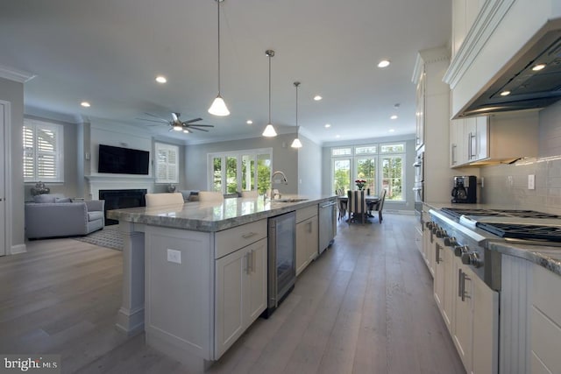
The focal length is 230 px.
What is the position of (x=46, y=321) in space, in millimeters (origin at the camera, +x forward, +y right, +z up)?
(1774, -1824, -1050)

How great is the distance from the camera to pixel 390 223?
6.09 meters

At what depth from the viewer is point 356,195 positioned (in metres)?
6.04

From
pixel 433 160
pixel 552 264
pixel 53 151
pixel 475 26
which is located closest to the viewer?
pixel 552 264

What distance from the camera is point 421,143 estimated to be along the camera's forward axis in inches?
126

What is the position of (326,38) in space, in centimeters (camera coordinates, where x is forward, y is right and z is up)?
(270, 55, 176)

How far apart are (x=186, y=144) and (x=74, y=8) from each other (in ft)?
22.9

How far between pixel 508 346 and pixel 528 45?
1.12m

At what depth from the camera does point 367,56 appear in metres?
3.11

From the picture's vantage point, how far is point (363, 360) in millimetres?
1400

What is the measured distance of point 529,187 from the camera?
5.56 ft

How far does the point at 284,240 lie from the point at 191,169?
7.81 m

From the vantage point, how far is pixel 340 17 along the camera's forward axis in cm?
236

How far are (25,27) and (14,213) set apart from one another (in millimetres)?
2720

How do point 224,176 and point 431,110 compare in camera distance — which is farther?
point 224,176

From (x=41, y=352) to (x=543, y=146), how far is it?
3.63 meters

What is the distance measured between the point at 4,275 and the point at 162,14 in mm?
3435

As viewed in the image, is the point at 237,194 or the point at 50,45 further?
the point at 237,194

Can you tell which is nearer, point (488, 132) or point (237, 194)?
point (488, 132)

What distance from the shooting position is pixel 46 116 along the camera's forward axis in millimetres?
5602

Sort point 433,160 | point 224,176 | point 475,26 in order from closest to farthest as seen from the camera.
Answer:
point 475,26 → point 433,160 → point 224,176

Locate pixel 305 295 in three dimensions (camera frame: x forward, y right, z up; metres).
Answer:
(2.23, 0.24, -1.06)

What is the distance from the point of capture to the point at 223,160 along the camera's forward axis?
27.7 feet
